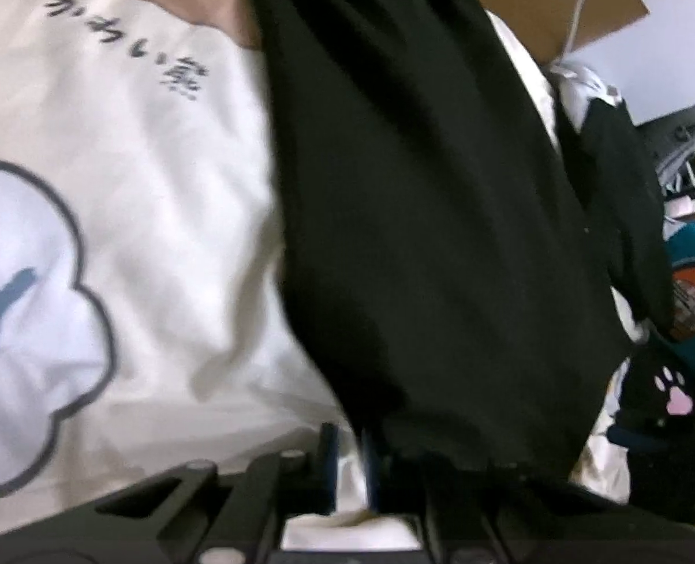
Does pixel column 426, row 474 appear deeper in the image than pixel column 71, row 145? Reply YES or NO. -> NO.
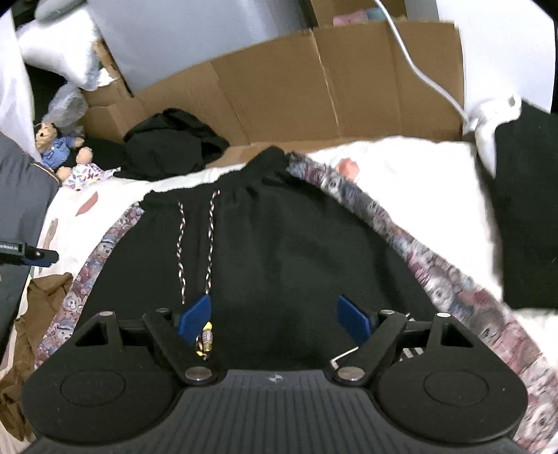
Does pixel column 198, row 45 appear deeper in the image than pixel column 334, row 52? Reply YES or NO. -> YES.
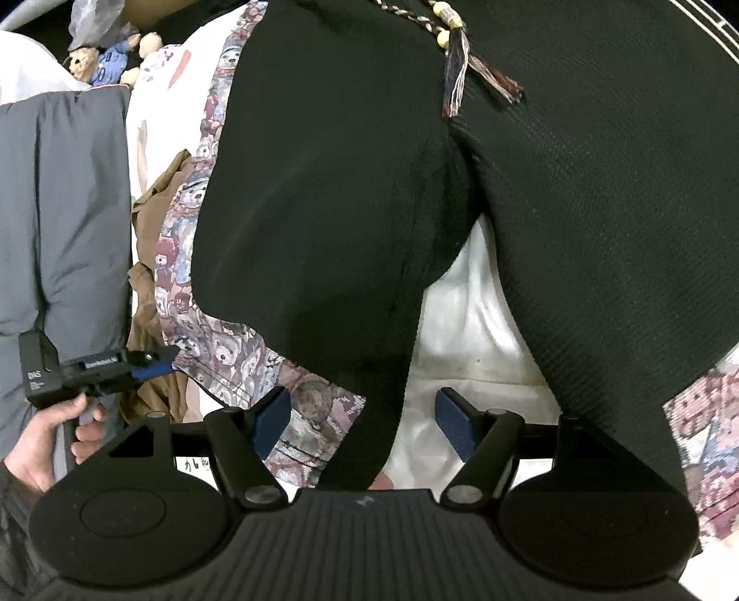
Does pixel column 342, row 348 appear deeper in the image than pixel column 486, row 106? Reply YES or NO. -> YES.
